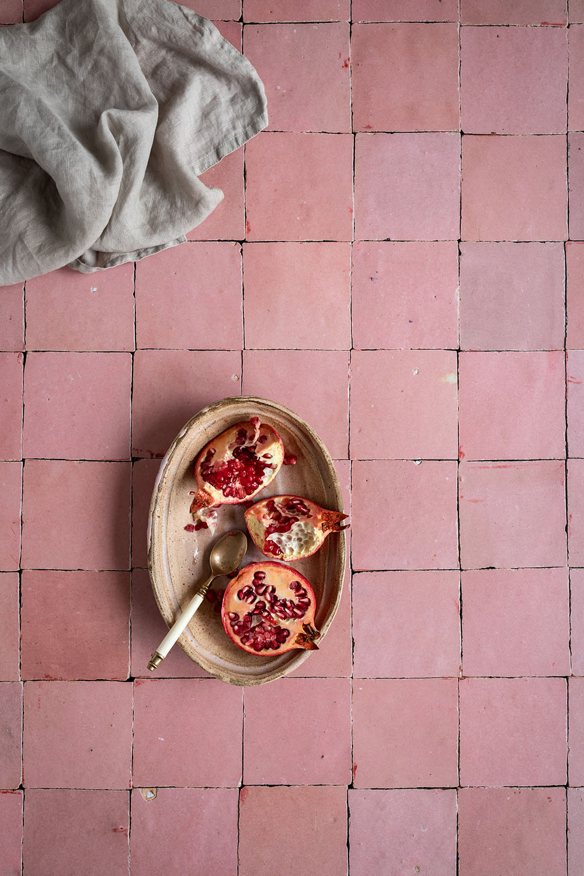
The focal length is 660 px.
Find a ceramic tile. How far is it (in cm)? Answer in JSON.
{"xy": [403, 405], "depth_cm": 63.7}
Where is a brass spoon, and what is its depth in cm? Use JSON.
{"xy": [220, 566], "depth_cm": 58.6}
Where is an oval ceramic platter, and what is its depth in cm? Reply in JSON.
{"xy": [195, 546], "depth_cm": 60.1}
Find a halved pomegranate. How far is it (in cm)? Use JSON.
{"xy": [291, 527], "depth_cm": 58.2}
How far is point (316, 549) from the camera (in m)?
0.58
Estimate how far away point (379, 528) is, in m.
0.64
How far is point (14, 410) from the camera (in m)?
0.63
